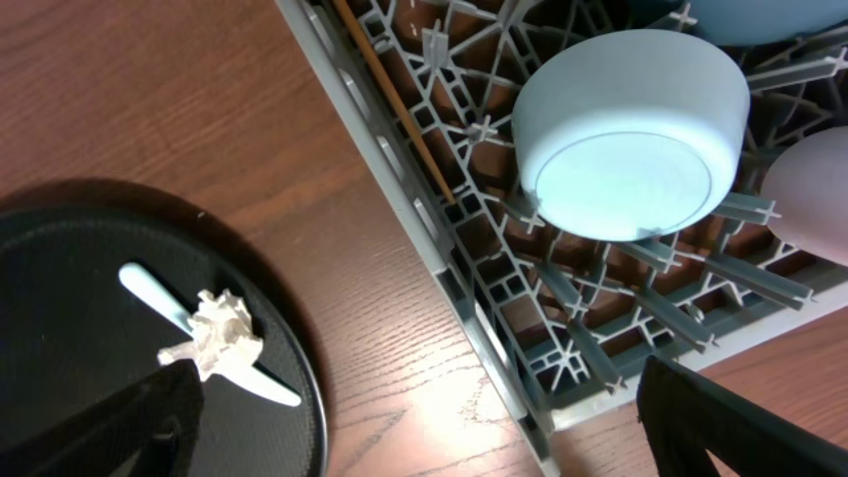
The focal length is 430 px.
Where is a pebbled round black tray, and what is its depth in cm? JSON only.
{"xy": [84, 337], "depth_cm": 35.2}
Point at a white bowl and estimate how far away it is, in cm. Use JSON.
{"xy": [631, 110], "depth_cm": 18.3}
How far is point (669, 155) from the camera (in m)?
0.19
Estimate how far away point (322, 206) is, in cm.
32.3
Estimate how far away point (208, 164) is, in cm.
32.2
